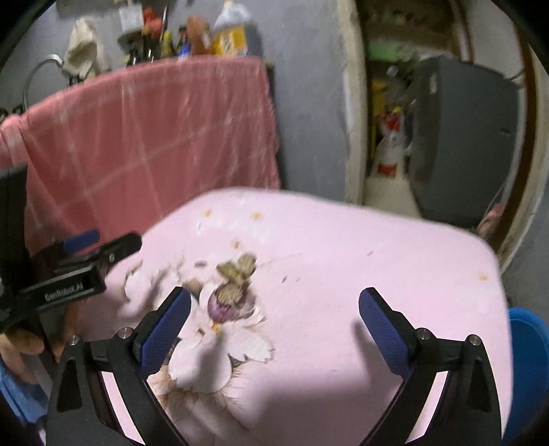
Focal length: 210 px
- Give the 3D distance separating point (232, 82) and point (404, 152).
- Measured point to point, point (232, 82) and point (404, 152) are 1.346 meters apart.
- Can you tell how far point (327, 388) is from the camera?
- By my estimate, point (327, 388) is 0.102 meters from the camera.
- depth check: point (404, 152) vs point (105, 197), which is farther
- Of the pair point (404, 152) and point (105, 197), the one farther out is point (404, 152).
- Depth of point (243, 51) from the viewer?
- The depth at point (243, 51) is 0.422 meters.
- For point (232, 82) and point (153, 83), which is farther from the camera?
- Of point (232, 82) and point (153, 83), the more remote from the camera is point (232, 82).
